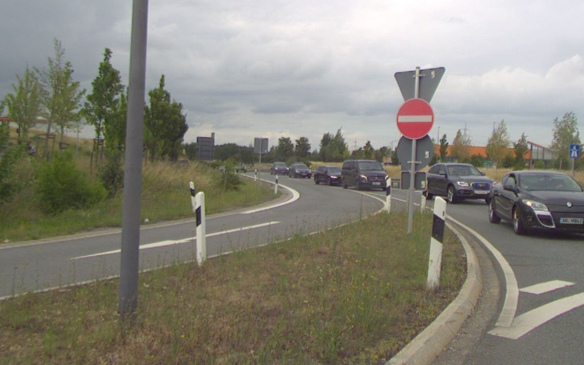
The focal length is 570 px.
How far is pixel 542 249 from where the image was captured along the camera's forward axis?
399 inches

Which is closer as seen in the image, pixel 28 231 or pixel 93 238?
pixel 93 238

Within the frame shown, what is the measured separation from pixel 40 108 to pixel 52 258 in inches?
722

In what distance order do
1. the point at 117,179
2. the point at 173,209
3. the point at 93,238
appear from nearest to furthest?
the point at 93,238 < the point at 173,209 < the point at 117,179

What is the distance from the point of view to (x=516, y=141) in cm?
7176

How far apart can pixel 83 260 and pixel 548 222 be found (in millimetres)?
9271

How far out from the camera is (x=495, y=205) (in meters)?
15.6

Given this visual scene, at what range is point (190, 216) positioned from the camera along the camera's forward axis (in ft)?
58.8

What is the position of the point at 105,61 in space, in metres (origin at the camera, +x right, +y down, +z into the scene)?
(-9.94, -6.22, 30.14)

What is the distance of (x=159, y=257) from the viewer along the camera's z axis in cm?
923

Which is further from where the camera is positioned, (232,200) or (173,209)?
(232,200)

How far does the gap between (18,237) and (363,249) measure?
864cm

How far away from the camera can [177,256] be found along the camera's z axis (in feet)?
30.5

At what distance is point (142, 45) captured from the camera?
4576 mm

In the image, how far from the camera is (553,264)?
861 cm

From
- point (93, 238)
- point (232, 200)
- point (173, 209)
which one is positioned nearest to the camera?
point (93, 238)

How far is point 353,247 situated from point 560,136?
2045 inches

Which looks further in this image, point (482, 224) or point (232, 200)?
point (232, 200)

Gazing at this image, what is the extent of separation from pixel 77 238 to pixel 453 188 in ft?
53.2

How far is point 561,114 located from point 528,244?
159 feet

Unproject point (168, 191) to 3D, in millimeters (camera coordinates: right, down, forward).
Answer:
(-5092, 352, 23590)

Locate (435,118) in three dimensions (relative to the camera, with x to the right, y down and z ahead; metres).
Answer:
(2.64, -1.15, 10.56)

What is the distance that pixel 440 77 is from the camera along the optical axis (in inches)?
414
